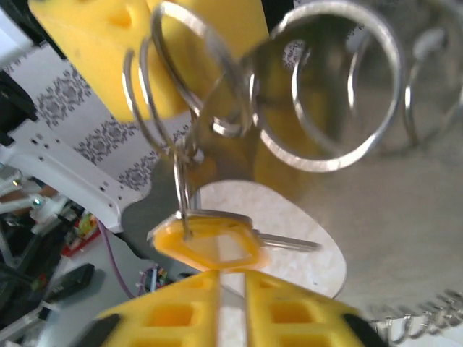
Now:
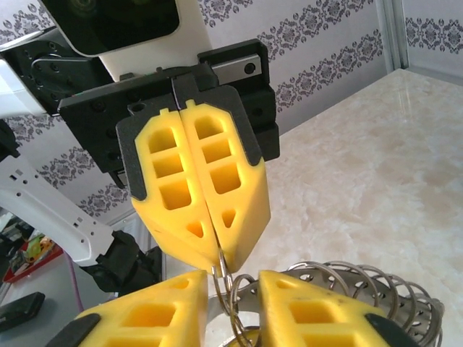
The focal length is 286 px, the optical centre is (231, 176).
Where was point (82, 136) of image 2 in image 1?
moved
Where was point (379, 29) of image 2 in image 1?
out of view
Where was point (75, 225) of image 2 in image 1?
[102, 189]
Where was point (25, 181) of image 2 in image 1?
[47, 145]
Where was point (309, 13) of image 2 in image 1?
out of view
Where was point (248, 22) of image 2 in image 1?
out of view
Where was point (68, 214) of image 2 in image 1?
[93, 179]
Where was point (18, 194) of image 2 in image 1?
[40, 159]
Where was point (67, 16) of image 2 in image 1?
moved
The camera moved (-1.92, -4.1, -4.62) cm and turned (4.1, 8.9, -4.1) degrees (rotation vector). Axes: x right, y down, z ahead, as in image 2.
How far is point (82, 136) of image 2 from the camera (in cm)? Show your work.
Match in image 1: it moved, so can't triangulate
Depth ~ 13.4 cm
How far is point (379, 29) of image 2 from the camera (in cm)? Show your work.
Match in image 1: out of view, so can't triangulate
Depth ~ 71.2 cm
